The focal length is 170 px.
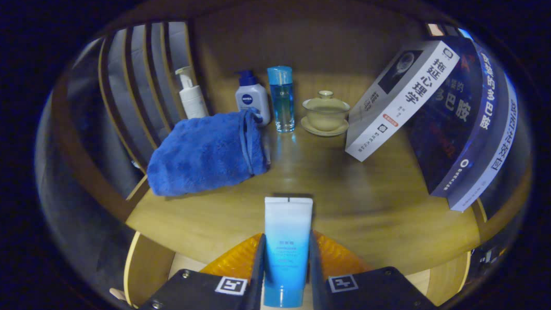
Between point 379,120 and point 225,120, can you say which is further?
point 225,120

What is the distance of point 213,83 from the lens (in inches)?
13.70

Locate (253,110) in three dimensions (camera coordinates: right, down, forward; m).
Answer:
(-0.039, -0.092, 0.293)

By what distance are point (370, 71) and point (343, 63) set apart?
57 millimetres

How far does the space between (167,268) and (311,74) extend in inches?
19.83

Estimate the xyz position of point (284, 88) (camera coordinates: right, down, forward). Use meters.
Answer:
(0.012, -0.120, 0.246)

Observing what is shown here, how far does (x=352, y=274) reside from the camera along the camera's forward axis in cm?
5.7

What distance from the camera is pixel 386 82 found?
198 mm

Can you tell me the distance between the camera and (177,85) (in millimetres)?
274

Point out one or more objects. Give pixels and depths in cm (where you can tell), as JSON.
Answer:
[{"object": "blue cap", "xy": [246, 78], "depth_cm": 27.3}, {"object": "white pump bottle", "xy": [191, 93], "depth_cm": 28.0}, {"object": "clear blue bottle", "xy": [282, 98]}, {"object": "open drawer", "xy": [149, 267]}, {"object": "folded blue towel", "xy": [206, 151], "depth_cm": 18.6}, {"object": "saucer", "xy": [323, 133], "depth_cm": 26.8}]

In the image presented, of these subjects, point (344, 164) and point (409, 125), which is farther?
point (409, 125)

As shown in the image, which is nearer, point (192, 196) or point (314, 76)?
point (192, 196)

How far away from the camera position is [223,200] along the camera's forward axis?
0.632ft

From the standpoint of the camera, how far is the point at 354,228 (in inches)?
5.63

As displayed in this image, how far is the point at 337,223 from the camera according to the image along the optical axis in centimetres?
15.1

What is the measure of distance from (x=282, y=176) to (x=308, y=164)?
43mm

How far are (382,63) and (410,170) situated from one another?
9.45 inches

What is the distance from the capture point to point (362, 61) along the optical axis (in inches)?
9.74
